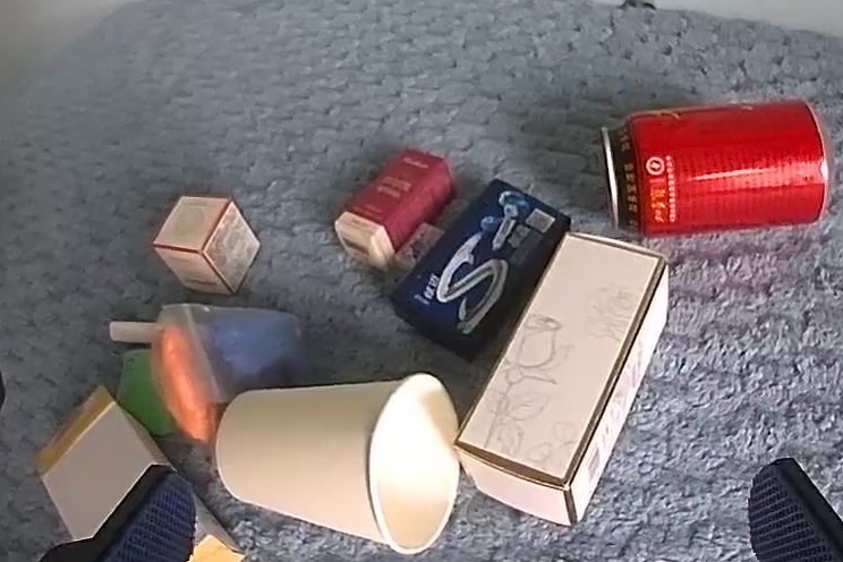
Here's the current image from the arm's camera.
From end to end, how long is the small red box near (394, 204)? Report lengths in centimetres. Taking its longest dimension, the small red box near (394, 204) measures about 7.3 centimetres.
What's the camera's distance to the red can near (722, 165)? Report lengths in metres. Seen from the camera, the red can near (722, 165) lies at a depth of 0.308 metres.
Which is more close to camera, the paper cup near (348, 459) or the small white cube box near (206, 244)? Of the paper cup near (348, 459) and the small white cube box near (206, 244), nearest the camera position is the paper cup.
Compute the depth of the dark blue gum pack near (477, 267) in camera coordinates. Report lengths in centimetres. The z-distance from the camera to the dark blue gum pack near (477, 267) is 34.3 centimetres.
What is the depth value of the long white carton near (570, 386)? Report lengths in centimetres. From the lens, the long white carton near (570, 386) is about 26.3 centimetres away.
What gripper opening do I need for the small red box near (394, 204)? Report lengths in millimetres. The real-world width of the small red box near (394, 204) is close to 41 millimetres.
